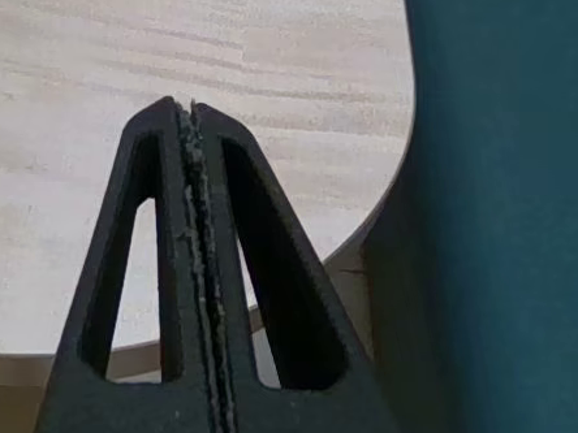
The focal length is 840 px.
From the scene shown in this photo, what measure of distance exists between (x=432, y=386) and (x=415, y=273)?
8.8 centimetres

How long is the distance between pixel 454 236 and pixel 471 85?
0.14 metres

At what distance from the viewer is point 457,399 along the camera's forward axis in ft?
1.69

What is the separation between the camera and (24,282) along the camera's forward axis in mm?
245

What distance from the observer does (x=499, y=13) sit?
69.4cm

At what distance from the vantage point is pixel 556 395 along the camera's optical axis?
0.50m

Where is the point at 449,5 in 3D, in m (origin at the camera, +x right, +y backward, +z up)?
(0.123, -0.694, 0.167)

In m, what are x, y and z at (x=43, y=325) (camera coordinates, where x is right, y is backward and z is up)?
(-0.071, -0.238, -0.032)

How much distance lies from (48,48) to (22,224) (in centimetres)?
8.3

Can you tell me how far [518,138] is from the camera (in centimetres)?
61.6

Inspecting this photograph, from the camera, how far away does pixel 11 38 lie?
0.31m

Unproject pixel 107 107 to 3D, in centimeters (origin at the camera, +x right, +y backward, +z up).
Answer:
(-6.4, -29.1, 3.9)

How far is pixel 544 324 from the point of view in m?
0.53

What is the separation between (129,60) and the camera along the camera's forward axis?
307mm

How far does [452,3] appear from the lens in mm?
696

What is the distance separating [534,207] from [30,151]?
387mm

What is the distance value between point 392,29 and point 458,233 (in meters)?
0.26
